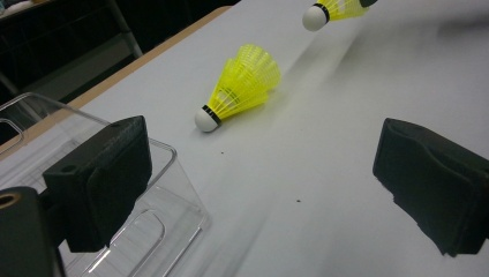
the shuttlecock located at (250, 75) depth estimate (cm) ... 28
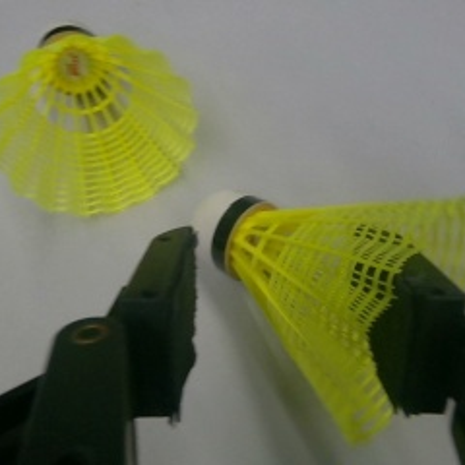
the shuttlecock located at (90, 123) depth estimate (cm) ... 17
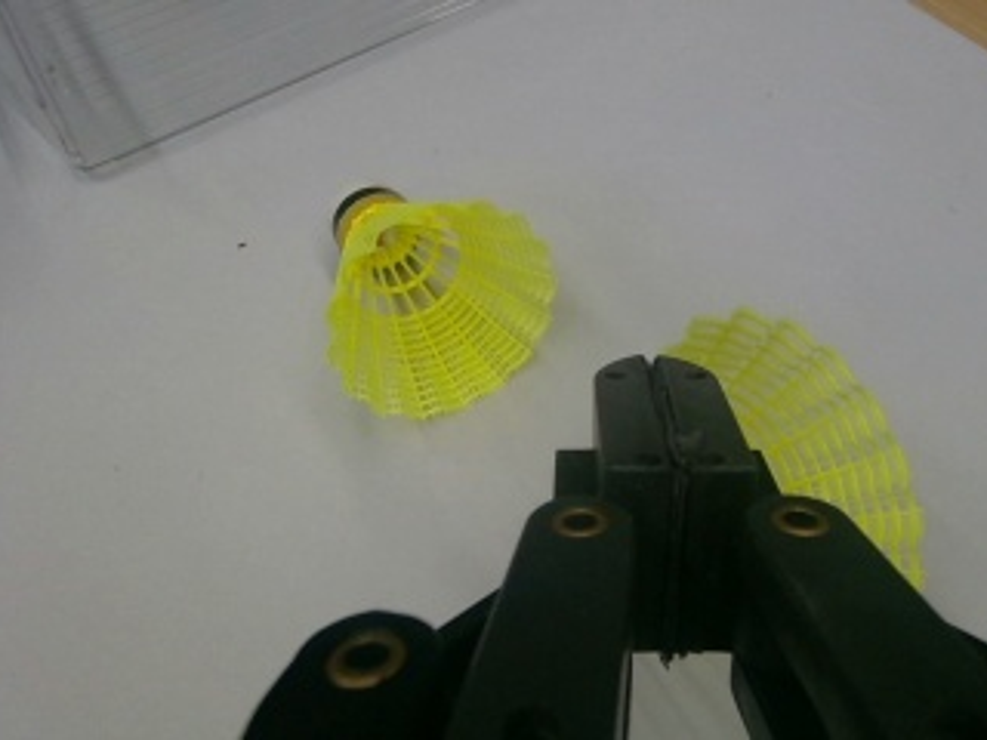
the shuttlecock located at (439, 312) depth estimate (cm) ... 21
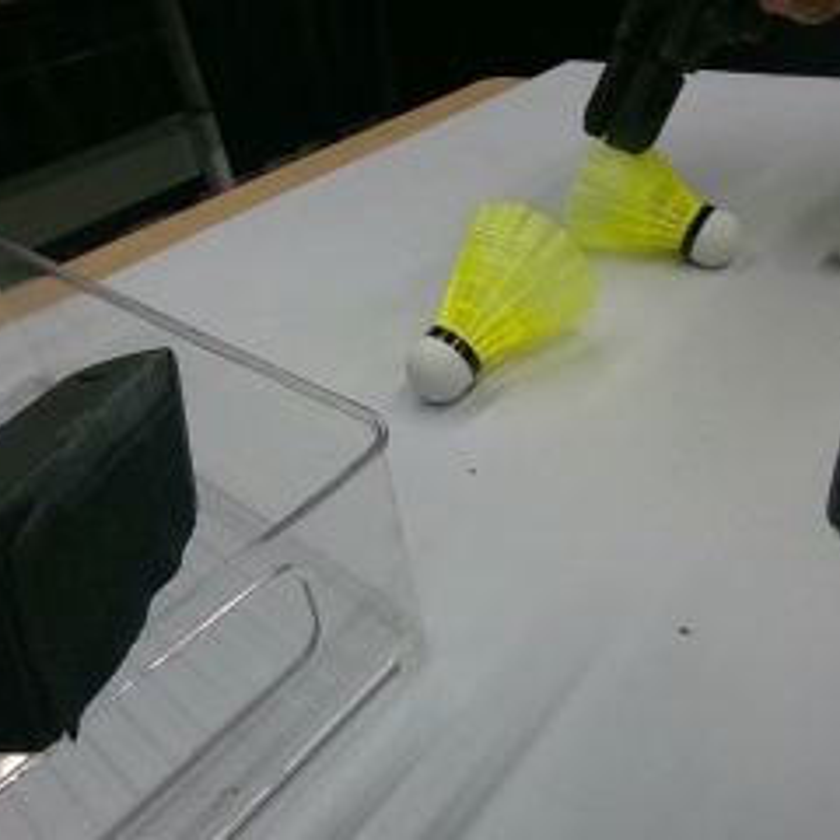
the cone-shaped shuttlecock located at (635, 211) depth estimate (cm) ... 37
